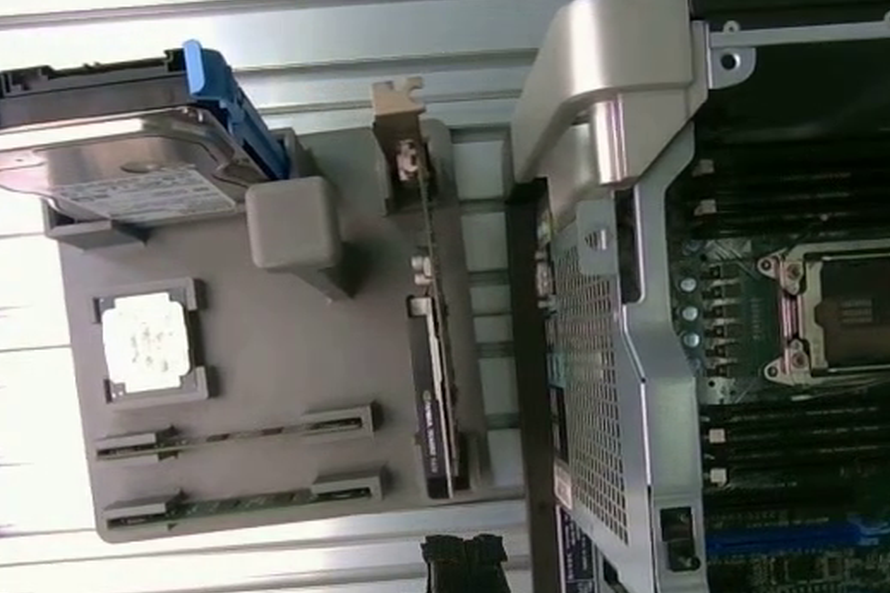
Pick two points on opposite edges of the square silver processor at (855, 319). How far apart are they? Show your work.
Actual size: about 7.4 cm
Edges: (851, 242), (860, 383)
Size in the image = sqrt((860 - 851)^2 + (383 - 242)^2) = 141 px
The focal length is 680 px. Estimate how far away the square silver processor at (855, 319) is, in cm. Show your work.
Distance from the camera = focal length * actual size / size in the image = 680 * 7.4 / 141 = 35.7 cm
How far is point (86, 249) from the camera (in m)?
0.357
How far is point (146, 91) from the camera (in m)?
0.215
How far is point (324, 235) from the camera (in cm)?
22.6
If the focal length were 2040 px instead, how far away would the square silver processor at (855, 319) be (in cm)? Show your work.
Distance from the camera = focal length * actual size / size in the image = 2040 * 7.4 / 141 = 107.1 cm
